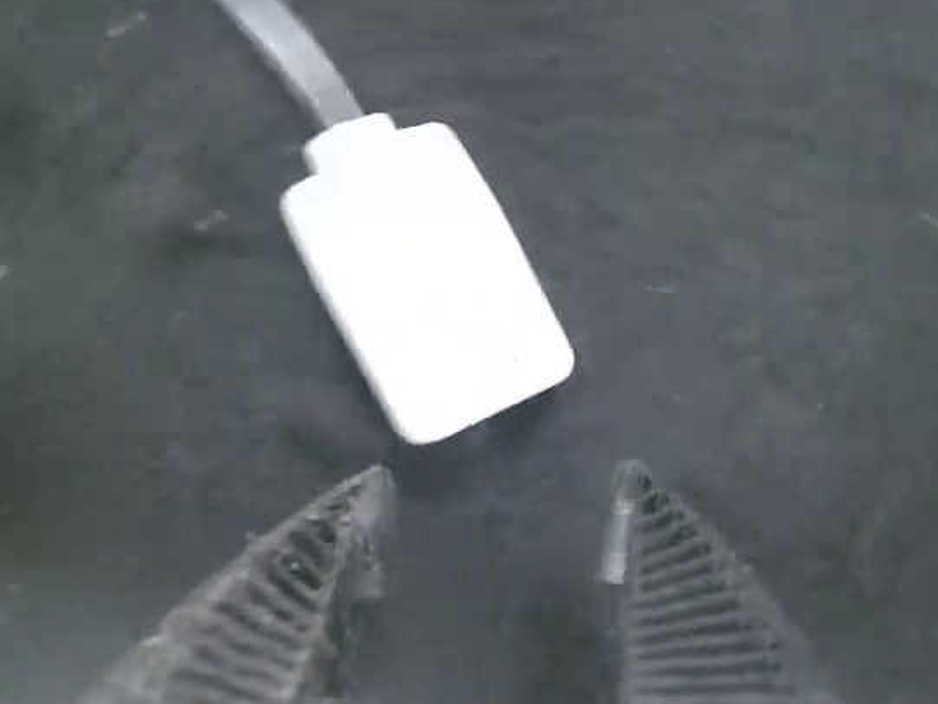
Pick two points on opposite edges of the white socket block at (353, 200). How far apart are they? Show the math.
True size ≈ 3.5 cm
Edge pixels: (289, 233), (463, 146)
Apparent size = √((463 − 289)² + (233 − 146)²) = 195 px
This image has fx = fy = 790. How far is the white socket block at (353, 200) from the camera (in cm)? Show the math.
Distance from the camera = focal length × true size / apparent size = 790 × 3.5 / 195 = 14.2 cm
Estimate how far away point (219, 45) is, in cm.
14.4
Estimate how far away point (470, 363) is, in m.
0.138
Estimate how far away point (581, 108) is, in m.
0.147
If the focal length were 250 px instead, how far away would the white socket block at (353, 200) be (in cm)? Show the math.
Distance from the camera = focal length × true size / apparent size = 250 × 3.5 / 195 = 4.5 cm
